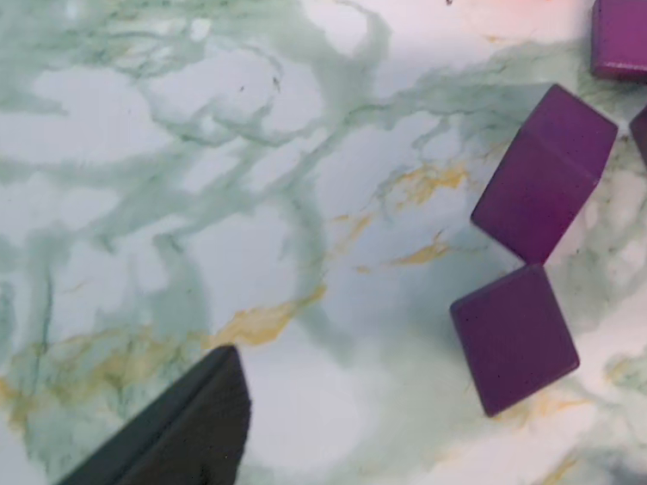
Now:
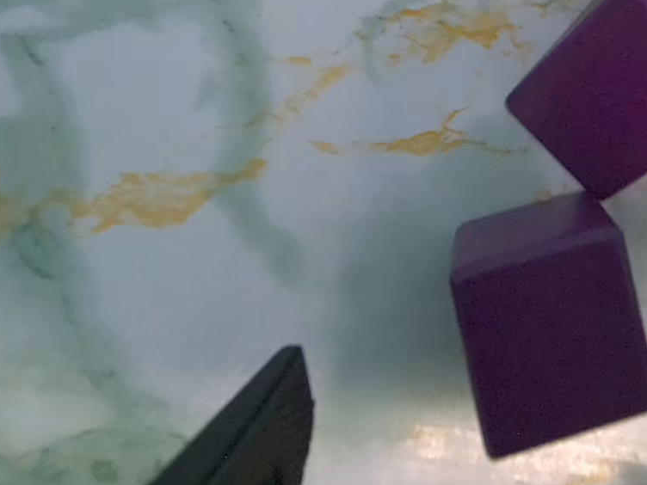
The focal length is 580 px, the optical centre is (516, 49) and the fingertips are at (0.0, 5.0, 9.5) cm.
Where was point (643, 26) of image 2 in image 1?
[536, 151]
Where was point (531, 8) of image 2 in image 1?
[477, 159]
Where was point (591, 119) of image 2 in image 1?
[519, 216]
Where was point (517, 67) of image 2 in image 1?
[474, 195]
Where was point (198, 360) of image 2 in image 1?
[291, 433]
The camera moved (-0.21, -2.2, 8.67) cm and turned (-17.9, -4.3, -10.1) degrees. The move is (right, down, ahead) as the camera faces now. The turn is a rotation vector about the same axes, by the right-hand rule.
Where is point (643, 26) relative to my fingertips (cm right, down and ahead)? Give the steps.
Same point in image 1: (536, 151)
Lens distortion: small
Corrected for the turn = (536, 151) rotated by (17.9, 4.3, 10.1) degrees = (577, -25)
Disparity in x = 577 - 643 = -66 px
Pixels from centre = 577 - 516 = 61 px
Depth = (focal length × move right - pixels from centre × move ahead) / disparity = (580 × (-0.21) - 61 × 8.67) / (-66) = (-121.8 - 528.87) / (-66) = -650.67 / (-66) = 9.9 cm
Right of the camera = (x - centre x) × depth / focal length = (643 - 516) × 9.9 / 580 = 2.2 cm
Down from the camera = (y - centre y) × depth / focal length = (26 - 49) × 9.9 / 580 = -0.4 cm
Offset = (right, down, depth) - fingertips = (2.2, -0.4, 9.9) - (0.0, 5.0, 9.5) = (2.2, -5.4, 0.4) cm
Between the fingers? no
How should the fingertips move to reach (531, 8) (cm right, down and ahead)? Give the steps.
Same point in image 1: (477, 159)
Lens distortion: small, but non-square pixels can throw off triangulation
Estimated depth ≈ 12.6 cm
Right of the camera = (x - centre x) × depth / focal length = (531 - 516) × 12.6 / 580 = 0.3 cm
Down from the camera = (y - centre y) × depth / focal length = (8 - 49) × 12.6 / 580 = -0.9 cm
Offset = (right, down, depth) - fingertips = (0.3, -0.9, 12.6) - (0.0, 5.0, 9.5) = (0.3, -5.9, 3.1) cm
Between the fingers? no
